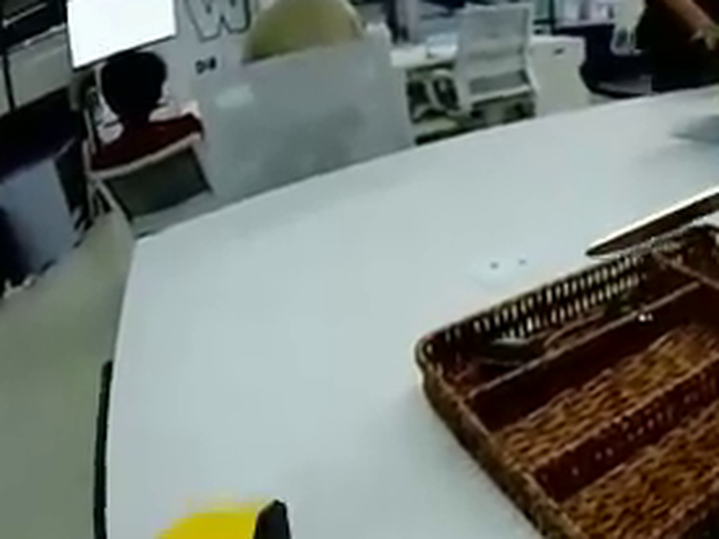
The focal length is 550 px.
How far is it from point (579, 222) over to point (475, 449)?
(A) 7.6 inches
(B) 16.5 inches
B
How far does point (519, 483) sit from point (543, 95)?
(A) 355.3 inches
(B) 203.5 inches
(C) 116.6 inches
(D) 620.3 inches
C
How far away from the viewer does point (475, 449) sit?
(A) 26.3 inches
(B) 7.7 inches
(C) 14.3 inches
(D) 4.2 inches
C
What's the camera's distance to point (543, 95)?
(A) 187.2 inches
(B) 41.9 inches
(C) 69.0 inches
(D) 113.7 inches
D
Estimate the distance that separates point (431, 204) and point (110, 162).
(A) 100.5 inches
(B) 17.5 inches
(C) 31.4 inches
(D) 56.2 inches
D
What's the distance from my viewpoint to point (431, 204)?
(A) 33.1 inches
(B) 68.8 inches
A
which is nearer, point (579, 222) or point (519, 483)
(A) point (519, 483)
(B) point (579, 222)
A
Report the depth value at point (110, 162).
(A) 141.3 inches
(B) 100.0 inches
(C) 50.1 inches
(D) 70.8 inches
D
